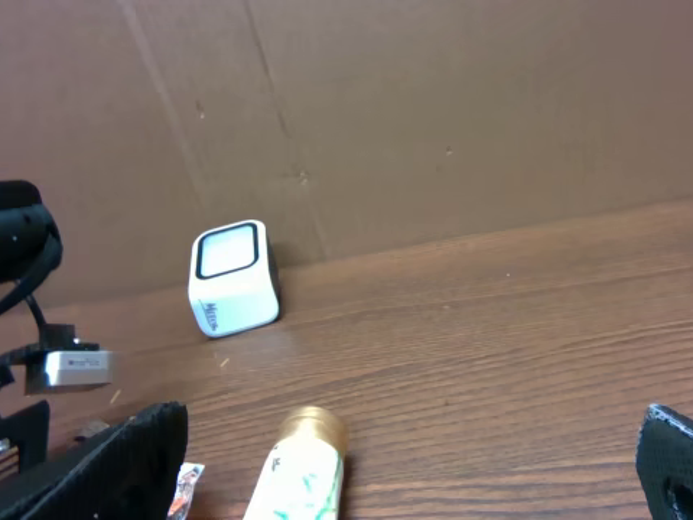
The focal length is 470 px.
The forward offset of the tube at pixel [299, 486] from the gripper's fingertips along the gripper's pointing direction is 11.6 centimetres.
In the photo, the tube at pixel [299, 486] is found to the left of the gripper.
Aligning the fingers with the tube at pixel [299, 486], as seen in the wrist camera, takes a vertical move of 15.8 centimetres down.
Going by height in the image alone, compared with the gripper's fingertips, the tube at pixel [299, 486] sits lower.
